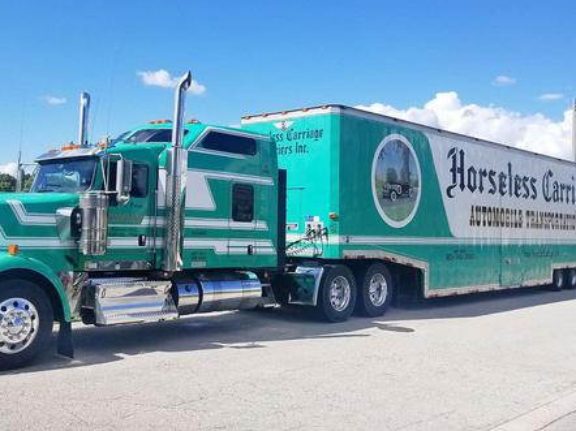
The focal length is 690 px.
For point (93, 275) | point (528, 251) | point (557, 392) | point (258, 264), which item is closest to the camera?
point (557, 392)

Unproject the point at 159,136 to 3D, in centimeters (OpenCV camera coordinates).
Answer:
(-190, -118, 1009)

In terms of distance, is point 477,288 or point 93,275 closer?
point 93,275

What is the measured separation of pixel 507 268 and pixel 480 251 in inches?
64.7

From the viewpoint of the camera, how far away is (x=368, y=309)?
44.3 feet

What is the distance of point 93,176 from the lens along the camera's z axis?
9051 millimetres

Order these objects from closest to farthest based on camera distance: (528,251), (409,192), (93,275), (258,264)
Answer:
1. (93,275)
2. (258,264)
3. (409,192)
4. (528,251)

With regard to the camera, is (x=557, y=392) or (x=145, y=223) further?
(x=145, y=223)

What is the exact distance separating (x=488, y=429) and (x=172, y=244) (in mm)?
5190

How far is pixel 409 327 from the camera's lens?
1239 cm

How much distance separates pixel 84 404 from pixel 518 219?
47.4ft

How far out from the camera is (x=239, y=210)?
11.1 meters

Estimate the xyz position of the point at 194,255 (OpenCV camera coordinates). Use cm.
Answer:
(-140, 61, 1034)

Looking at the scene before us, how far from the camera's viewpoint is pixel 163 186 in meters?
9.80

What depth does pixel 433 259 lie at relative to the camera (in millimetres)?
14971

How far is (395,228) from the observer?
1391 cm

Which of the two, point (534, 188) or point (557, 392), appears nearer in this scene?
point (557, 392)

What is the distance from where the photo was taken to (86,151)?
9259 millimetres

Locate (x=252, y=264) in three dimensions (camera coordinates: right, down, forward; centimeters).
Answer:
(-60, 82, 1141)

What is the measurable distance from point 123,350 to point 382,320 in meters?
5.67

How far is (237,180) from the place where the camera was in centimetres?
1099

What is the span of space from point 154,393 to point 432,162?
967cm

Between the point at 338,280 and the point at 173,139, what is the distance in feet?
15.3
